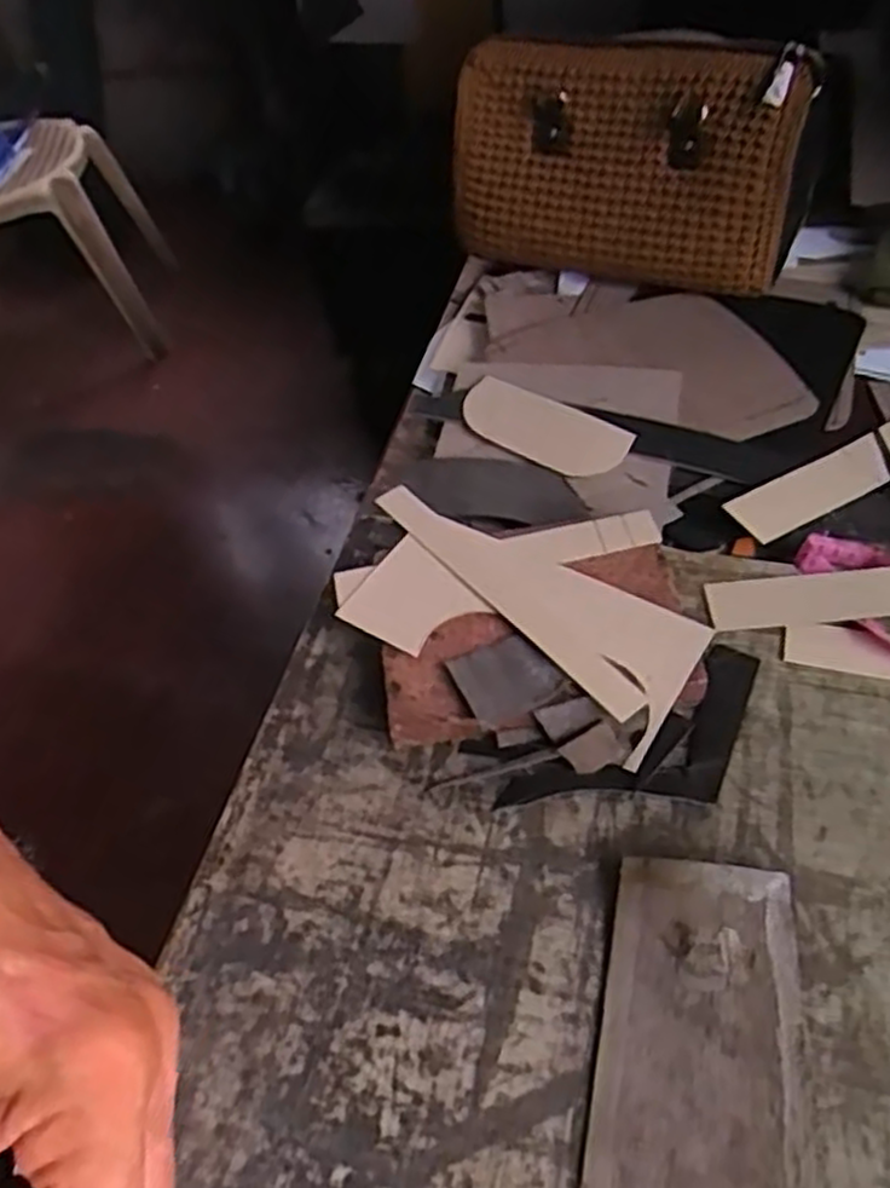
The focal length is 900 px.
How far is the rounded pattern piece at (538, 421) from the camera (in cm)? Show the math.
Endpoints: (464, 396), (623, 461)
Physical span ≈ 12.8 cm
Span in the image = √((623 − 464)² + (461 − 396)²) = 172 px
Distance from the camera = focal length × physical span ÷ span in the image = 900 × 12.8 ÷ 172 = 67.0 cm
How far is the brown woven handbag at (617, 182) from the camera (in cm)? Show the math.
Endpoints: (454, 165), (817, 165)
Physical span ≈ 30.2 cm
Span in the image = 817 − 454 = 363 px
Distance from the camera = focal length × physical span ÷ span in the image = 900 × 30.2 ÷ 363 = 74.9 cm
